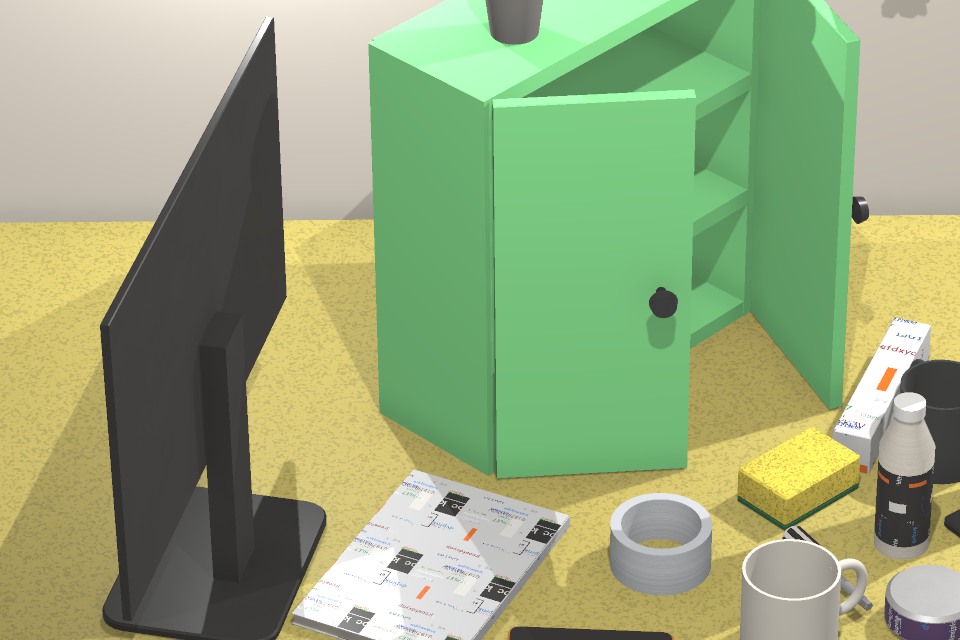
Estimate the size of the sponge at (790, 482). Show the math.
True span ≈ 11.4 cm
Edge pixels: (748, 507), (849, 449)
Apparent span = sqrt((849 - 748)^2 + (507 - 449)^2) = 116 px
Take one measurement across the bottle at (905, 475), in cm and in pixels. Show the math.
True span ≈ 5.1 cm
Edge pixels: (877, 474), (932, 477)
Apparent span = sqrt((932 - 877)^2 + (477 - 474)^2) = 55 px
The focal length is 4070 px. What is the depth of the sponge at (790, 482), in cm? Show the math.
Distance = focal length * true span / apparent span = 4070 * 11.4 / 116 = 400.0 cm
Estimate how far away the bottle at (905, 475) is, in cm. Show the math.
Distance = focal length * true span / apparent span = 4070 * 5.1 / 55 = 377.4 cm
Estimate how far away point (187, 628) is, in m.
3.77
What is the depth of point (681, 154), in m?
3.77
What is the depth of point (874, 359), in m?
4.05
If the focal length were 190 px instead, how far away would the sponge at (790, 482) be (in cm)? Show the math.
Distance = focal length * true span / apparent span = 190 * 11.4 / 116 = 18.7 cm
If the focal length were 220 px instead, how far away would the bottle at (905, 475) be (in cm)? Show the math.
Distance = focal length * true span / apparent span = 220 * 5.1 / 55 = 20.4 cm
